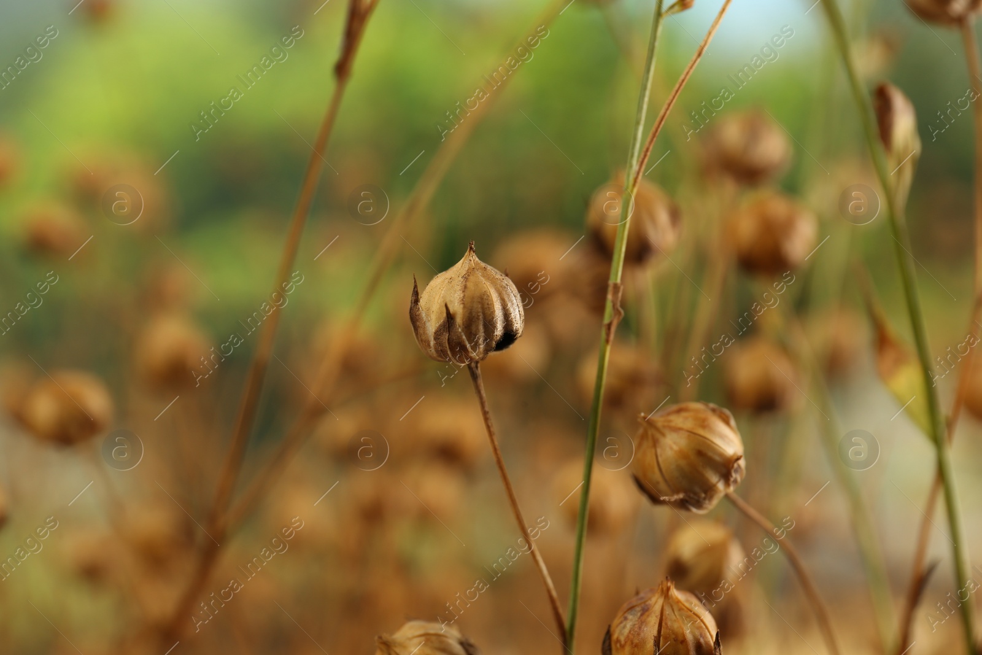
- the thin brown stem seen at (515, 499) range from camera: 2.6 inches
